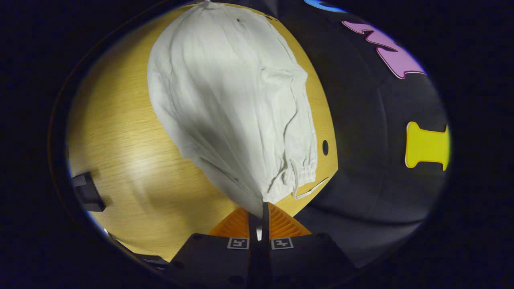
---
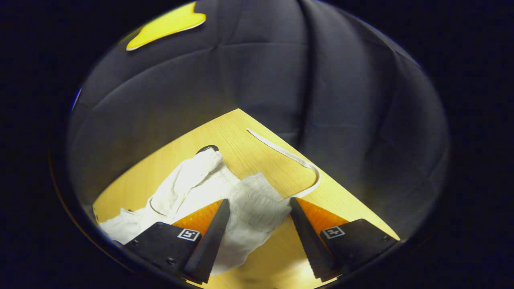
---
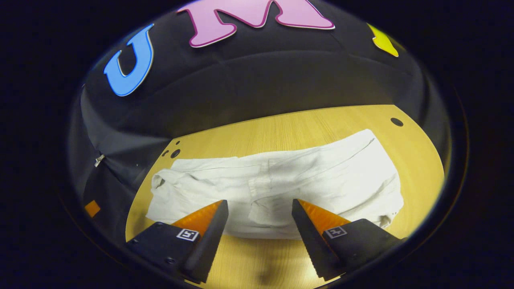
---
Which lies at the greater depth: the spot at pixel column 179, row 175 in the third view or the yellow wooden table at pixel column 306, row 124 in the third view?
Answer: yellow wooden table at pixel column 306, row 124 in the third view
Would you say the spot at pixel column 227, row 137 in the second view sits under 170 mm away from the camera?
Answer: No
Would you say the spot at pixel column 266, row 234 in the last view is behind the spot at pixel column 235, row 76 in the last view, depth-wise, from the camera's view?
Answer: No
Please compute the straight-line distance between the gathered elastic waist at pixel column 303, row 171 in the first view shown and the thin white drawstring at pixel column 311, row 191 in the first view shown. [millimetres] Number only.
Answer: 95
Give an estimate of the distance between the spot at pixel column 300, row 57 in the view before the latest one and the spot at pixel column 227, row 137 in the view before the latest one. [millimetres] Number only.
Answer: 357
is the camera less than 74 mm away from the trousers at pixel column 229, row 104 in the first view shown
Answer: No
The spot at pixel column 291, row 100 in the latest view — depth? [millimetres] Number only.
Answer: 378
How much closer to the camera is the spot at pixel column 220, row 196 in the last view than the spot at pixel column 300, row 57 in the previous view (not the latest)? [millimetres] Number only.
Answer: 51
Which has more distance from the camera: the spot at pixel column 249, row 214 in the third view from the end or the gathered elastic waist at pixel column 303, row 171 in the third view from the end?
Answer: gathered elastic waist at pixel column 303, row 171 in the third view from the end
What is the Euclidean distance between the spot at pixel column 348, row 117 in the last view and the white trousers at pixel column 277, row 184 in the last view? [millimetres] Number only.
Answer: 347
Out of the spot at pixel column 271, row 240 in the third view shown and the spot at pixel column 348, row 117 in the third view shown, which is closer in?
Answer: spot at pixel column 271, row 240 in the third view shown
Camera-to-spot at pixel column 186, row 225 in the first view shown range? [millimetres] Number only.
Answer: 115
